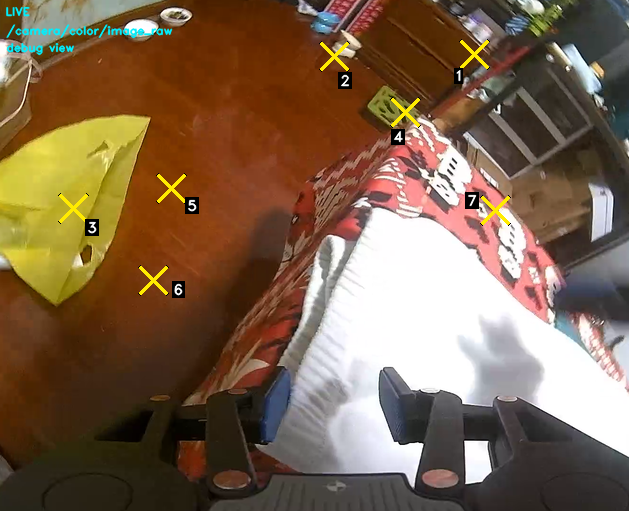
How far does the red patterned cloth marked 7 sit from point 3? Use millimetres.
654 mm or so.

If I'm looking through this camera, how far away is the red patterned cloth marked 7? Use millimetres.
It's 440 mm away.

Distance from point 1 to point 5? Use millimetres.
My estimate is 1380 mm.

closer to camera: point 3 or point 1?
I'd say point 3.

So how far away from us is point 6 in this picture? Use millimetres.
Depth: 676 mm.

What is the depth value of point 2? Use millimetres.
Approximately 1478 mm.

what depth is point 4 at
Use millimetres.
It's roughly 1385 mm from the lens.

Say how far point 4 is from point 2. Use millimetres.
It comes to 451 mm.

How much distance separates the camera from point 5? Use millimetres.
Close to 789 mm.

